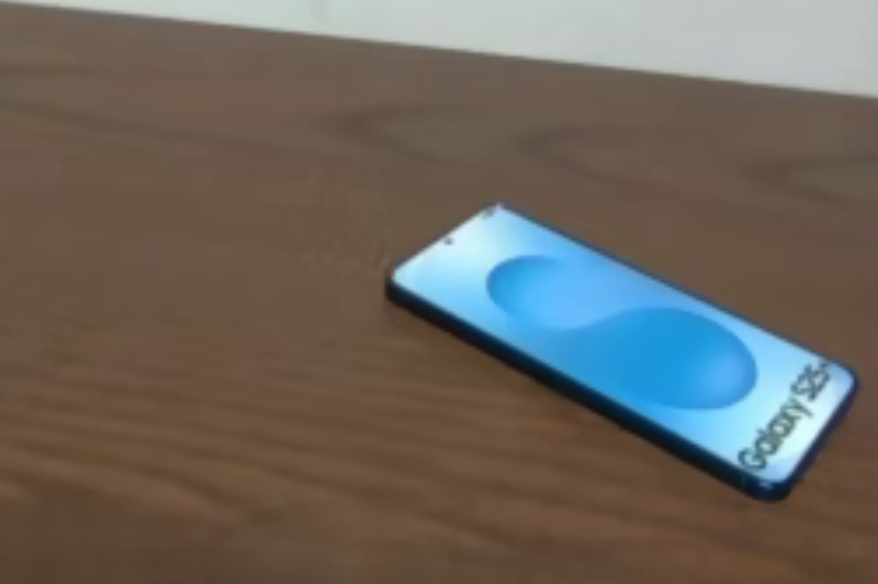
Let me know the length of the phone. Give it in inches. Leave out the unit. Answer: 6.0
